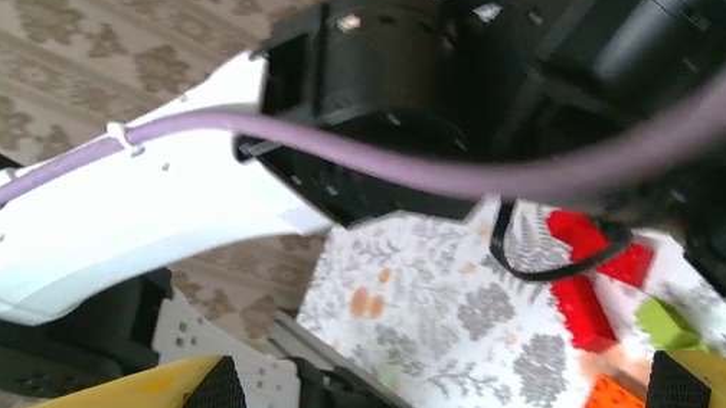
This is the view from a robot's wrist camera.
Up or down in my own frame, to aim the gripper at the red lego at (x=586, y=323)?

The gripper should go down.

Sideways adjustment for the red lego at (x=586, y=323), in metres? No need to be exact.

0.11 m right, more or less.

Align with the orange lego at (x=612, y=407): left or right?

The answer is right.

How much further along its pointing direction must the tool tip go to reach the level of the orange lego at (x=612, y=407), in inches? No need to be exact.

8 in from the fingertips.

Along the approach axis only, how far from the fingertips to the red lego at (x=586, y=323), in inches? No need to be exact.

Approximately 10 in.

